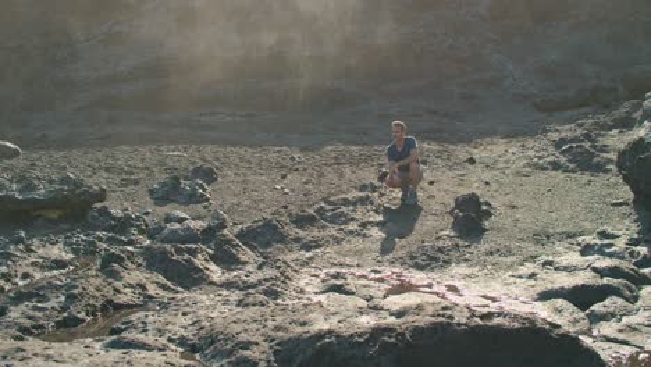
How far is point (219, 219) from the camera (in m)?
10.02
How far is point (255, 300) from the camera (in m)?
7.25
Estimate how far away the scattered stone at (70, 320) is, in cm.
721.1
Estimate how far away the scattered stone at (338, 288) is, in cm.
796.1
